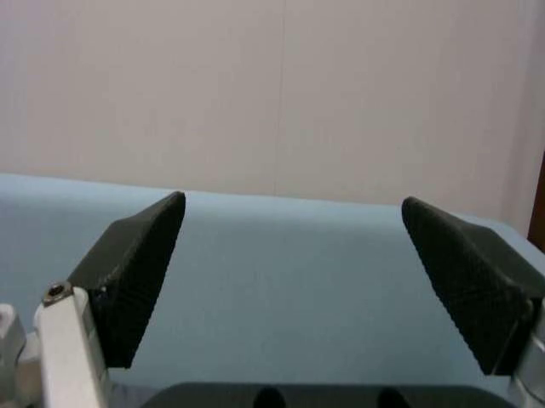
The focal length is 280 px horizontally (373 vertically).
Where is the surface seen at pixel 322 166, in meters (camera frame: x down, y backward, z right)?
(-0.087, -0.798, 0.151)

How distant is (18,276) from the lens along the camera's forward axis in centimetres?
66.1

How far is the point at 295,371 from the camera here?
2.389 feet

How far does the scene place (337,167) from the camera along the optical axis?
801 millimetres

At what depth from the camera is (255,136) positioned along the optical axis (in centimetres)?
77.5

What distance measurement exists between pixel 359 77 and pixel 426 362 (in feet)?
1.971

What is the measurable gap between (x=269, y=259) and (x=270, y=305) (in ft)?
0.302

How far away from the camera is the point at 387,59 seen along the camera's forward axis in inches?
29.52

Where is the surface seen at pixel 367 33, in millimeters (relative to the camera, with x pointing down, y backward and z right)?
(-347, -736, 261)

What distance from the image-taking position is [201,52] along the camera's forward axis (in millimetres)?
729

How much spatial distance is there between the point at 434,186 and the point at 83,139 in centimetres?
100.7

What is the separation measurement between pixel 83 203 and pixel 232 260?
374 millimetres

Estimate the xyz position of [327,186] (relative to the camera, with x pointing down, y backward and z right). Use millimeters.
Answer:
(-43, -810, 168)

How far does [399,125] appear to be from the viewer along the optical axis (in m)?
0.785

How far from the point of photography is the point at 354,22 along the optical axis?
0.730 m

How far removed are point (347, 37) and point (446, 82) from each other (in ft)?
0.988

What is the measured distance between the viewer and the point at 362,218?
0.706m

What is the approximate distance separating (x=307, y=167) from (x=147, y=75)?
18.65 inches
